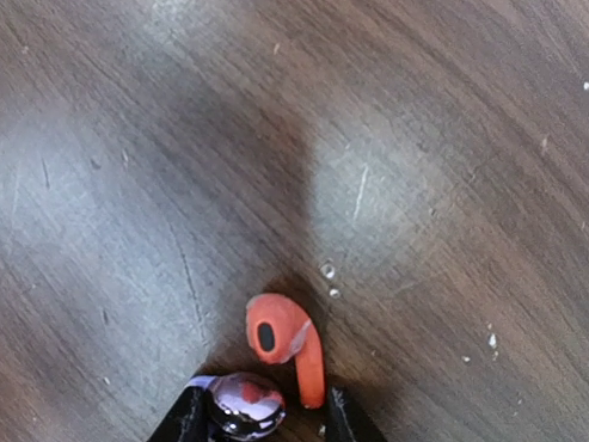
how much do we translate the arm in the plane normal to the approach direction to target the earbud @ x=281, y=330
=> 3 mm to the right, then 26 mm up.
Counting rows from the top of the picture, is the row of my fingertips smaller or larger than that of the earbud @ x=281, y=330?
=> Larger.
